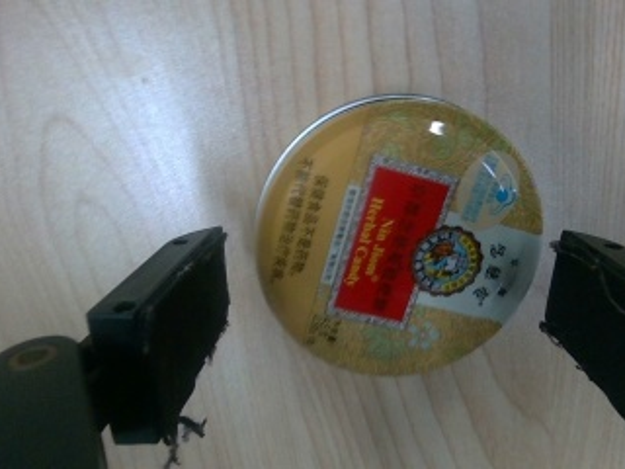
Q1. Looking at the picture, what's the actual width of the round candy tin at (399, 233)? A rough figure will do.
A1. 69mm

